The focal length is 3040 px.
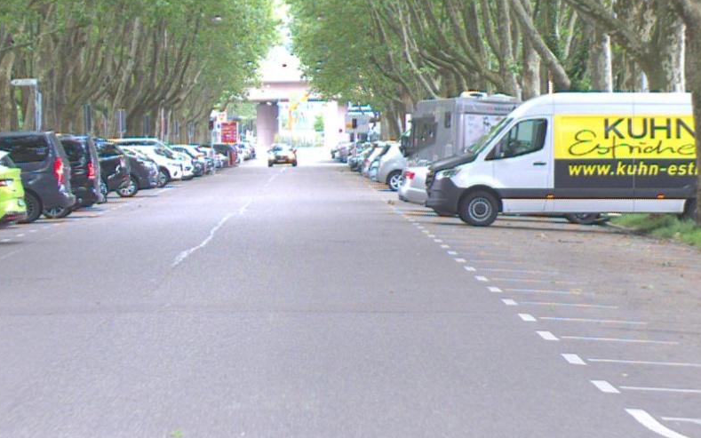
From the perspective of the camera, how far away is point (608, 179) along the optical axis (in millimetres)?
58185

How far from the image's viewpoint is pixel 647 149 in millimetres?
58221

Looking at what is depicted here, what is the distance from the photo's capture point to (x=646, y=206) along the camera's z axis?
2292 inches

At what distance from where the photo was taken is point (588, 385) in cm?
2090

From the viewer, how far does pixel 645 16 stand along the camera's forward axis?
68.9 m

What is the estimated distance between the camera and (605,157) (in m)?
58.2

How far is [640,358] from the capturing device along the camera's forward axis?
23.6m
